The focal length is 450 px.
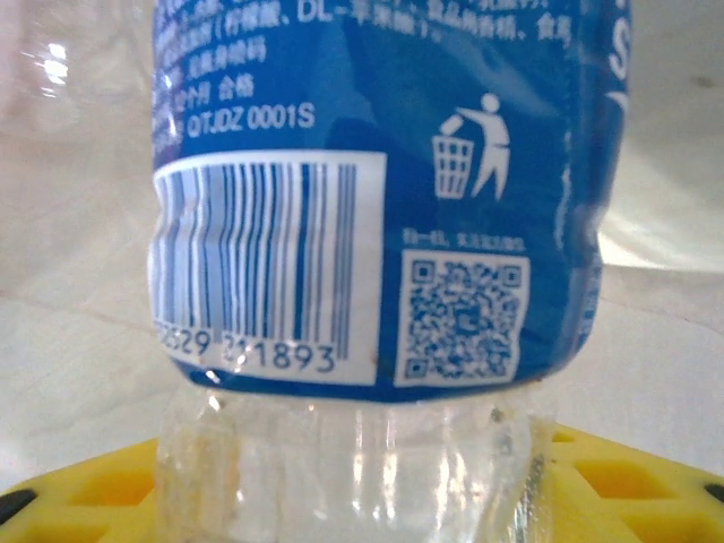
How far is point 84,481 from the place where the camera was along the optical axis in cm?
6.6

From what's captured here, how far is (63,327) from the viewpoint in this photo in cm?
14.5

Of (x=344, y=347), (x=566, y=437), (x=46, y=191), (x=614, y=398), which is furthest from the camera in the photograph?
(x=614, y=398)

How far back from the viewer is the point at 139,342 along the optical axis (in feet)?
0.494

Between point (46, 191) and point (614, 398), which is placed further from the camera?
point (614, 398)

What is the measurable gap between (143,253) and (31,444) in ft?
0.233

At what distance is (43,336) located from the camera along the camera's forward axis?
0.144 m

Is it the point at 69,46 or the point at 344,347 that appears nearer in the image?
the point at 344,347

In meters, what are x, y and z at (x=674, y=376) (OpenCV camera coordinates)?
(0.145, 0.047, 0.200)

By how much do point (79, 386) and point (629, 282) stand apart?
0.220 m

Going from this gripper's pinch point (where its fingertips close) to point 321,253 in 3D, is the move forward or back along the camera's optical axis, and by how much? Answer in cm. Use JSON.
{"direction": "back", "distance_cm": 3.8}

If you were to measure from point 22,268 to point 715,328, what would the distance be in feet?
0.932

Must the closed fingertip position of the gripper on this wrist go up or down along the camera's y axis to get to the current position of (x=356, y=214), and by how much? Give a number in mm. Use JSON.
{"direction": "up", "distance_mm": 42}

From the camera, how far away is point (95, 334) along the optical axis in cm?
14.7

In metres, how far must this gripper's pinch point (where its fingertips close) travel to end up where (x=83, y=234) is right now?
0.117

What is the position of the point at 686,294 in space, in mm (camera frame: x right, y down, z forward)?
(151, 10, 201)

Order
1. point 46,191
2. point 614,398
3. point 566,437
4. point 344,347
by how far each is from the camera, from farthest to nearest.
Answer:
1. point 614,398
2. point 46,191
3. point 566,437
4. point 344,347

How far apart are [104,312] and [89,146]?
0.056 metres

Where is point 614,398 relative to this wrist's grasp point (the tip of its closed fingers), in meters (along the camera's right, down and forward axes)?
(0.112, 0.020, 0.100)

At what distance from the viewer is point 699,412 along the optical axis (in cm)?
20.4

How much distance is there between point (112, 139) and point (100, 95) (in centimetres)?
1.5

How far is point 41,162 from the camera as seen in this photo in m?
0.143

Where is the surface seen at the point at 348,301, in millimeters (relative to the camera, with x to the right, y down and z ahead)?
(-1, 4, 56)

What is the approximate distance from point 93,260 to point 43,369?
3.9 cm

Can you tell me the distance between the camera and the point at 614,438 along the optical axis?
0.193 meters

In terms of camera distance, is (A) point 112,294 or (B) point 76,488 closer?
(B) point 76,488

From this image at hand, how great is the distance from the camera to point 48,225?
0.472 feet
